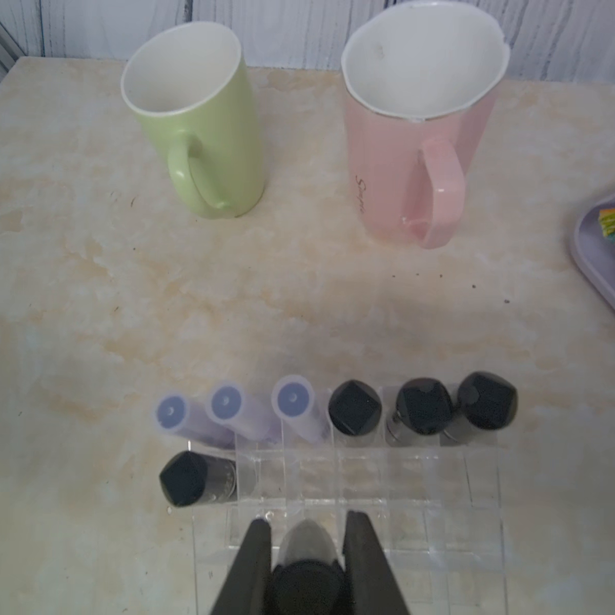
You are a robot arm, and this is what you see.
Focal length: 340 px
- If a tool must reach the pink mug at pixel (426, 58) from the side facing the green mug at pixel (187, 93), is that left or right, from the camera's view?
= left
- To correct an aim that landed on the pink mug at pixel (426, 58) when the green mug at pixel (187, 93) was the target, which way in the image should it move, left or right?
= left
